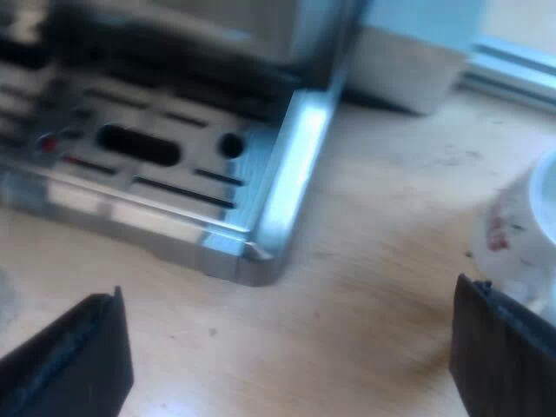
the spot at x=296, y=369 depth (from camera):
35.7 centimeters
spatial distance the spot at x=122, y=36 to the spot at x=99, y=265:
15.9 centimeters
estimated depth of the spot at x=423, y=274:
38.0 centimeters
measured depth of the spot at x=453, y=226:
39.2 centimeters
the spot at x=103, y=180 range from camera:
33.3 centimeters
